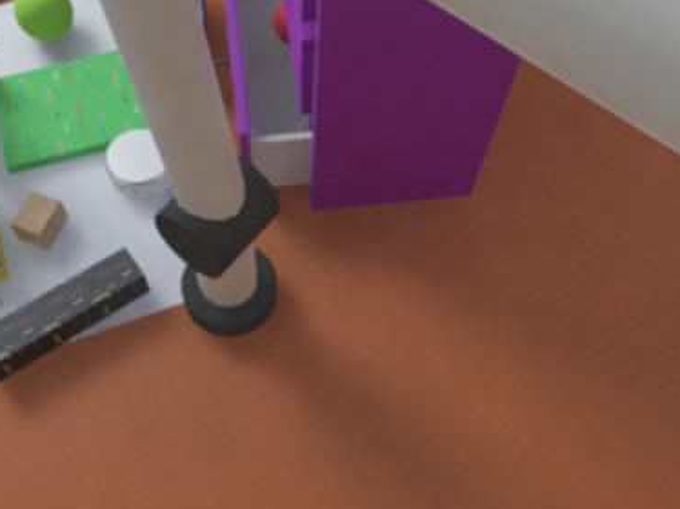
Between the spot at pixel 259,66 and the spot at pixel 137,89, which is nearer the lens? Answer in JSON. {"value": "spot at pixel 137,89"}
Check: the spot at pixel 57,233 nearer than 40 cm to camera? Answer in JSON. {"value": false}
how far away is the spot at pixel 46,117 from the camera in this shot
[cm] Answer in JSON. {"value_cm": 95.4}
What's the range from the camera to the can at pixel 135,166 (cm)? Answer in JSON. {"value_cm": 90.0}
